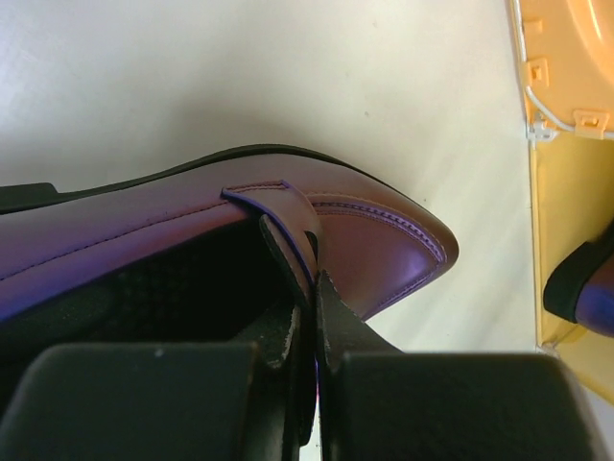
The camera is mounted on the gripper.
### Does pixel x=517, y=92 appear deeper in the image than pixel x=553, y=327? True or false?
false

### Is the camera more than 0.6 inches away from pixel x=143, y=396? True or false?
true

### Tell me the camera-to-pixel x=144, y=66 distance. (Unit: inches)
7.1 inches

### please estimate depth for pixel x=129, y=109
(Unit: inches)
7.3 inches

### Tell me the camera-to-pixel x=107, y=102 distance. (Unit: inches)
7.0 inches

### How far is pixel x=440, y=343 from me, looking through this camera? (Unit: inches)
15.4 inches

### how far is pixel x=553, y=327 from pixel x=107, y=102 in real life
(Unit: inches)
22.0 inches

